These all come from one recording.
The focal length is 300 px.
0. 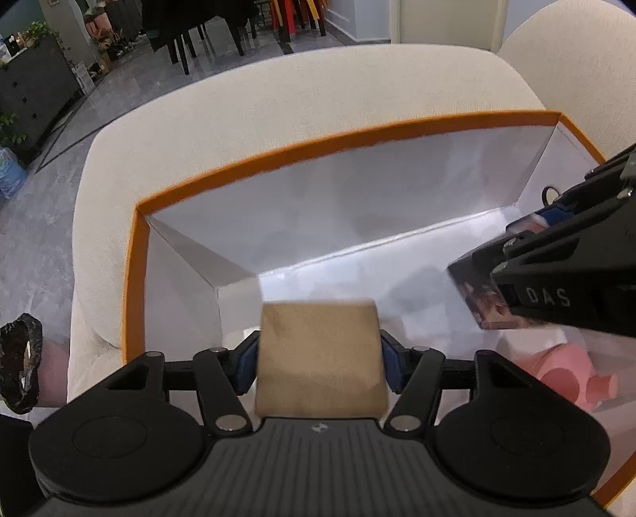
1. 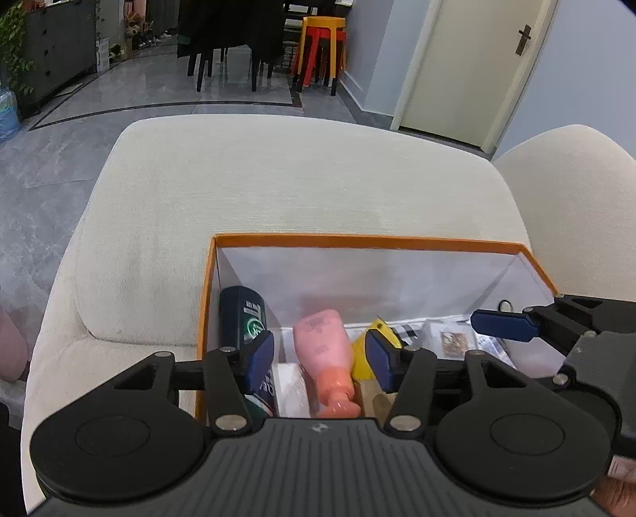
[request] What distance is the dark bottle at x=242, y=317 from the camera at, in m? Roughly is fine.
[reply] 0.21 metres.
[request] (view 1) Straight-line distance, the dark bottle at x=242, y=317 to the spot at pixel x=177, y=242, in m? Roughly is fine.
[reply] 0.11 metres.
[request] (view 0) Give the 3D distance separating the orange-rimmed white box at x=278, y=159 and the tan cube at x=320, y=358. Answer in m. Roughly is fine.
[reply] 0.10 metres.
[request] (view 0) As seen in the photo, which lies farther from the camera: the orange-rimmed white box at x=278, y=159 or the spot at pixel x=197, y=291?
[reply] The spot at pixel x=197, y=291.
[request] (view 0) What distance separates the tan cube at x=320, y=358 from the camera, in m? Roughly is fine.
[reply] 0.12 metres.
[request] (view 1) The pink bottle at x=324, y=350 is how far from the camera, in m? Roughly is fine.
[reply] 0.22 metres.
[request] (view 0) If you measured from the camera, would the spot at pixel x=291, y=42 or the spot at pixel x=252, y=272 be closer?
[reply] The spot at pixel x=252, y=272.
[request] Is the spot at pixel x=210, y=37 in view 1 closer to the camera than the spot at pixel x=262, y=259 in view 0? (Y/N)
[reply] N.
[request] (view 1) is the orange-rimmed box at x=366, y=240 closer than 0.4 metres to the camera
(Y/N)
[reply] Y.
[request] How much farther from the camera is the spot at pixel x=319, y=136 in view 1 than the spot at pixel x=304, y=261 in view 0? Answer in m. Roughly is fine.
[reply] 0.12 metres.
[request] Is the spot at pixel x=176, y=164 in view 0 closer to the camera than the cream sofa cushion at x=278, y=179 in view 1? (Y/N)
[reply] Y.
